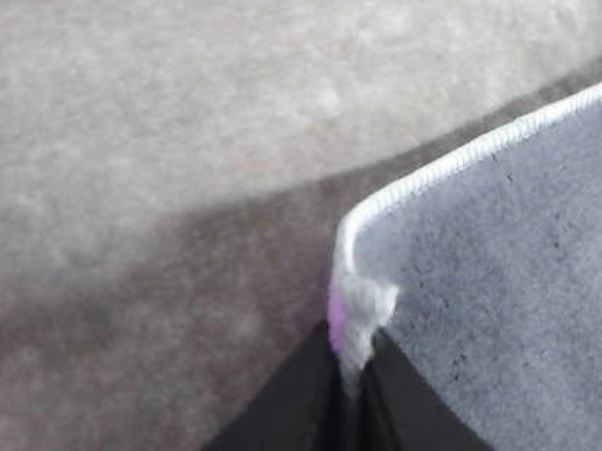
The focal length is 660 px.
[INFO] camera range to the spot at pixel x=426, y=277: 16.8 centimeters
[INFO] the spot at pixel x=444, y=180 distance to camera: 17.7 centimeters
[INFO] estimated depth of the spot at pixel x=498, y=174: 18.6 centimeters
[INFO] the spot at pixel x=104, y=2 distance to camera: 14.3 centimeters
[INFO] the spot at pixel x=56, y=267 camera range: 13.0 centimeters
